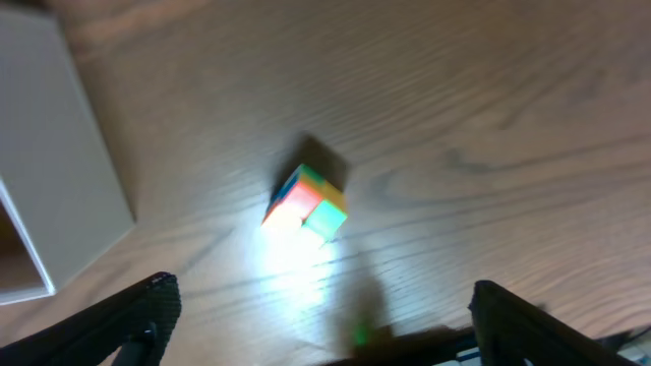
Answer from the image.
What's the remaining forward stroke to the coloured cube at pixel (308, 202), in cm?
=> Around 15.4 cm forward.
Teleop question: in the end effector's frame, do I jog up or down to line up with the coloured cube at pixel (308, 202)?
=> It's down.
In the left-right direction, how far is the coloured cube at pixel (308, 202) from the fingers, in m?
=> That's 0.012 m to the left.
